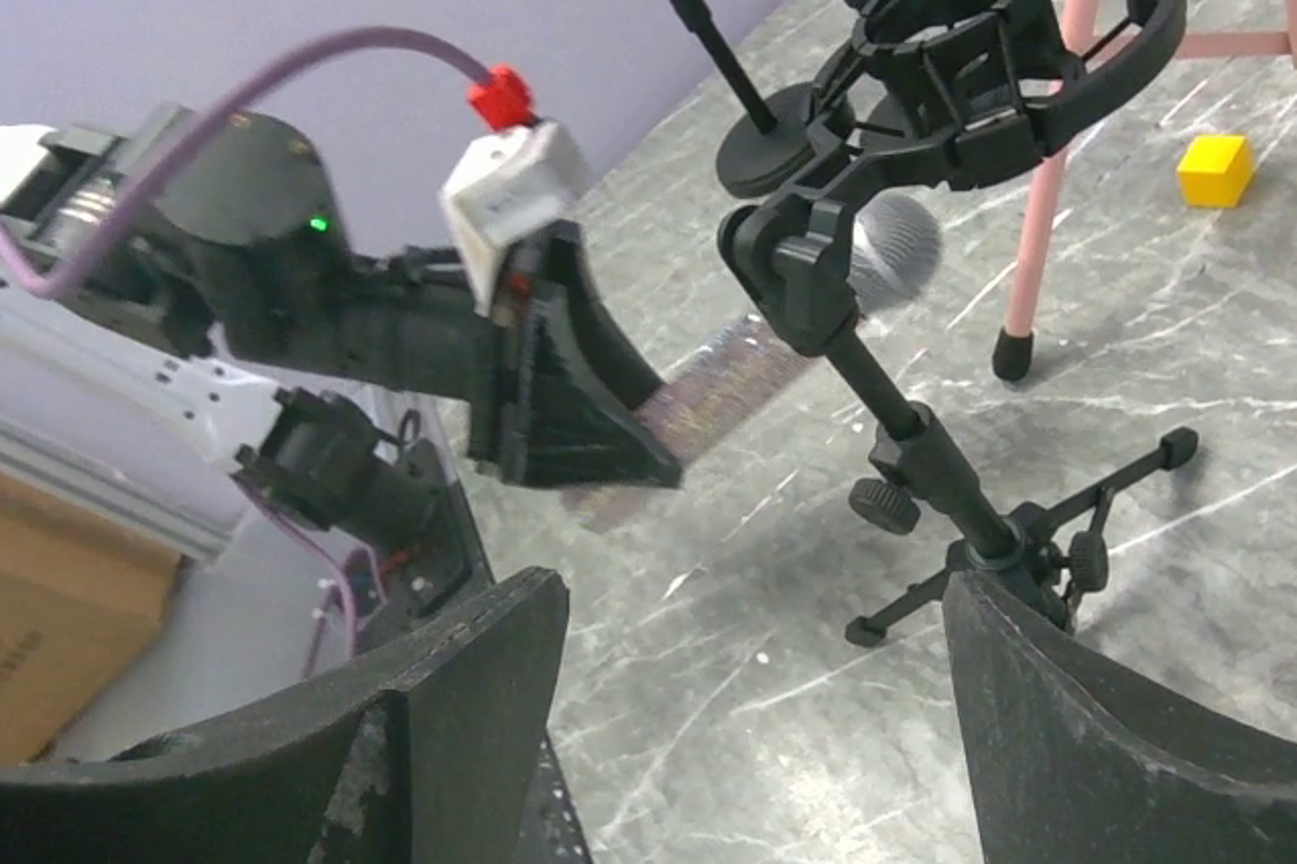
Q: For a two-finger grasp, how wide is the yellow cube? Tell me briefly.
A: Close to 0.037 m.
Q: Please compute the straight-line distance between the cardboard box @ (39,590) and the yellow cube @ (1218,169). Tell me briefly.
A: 1.009 m
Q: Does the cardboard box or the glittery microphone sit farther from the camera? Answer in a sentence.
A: I'd go with the cardboard box.
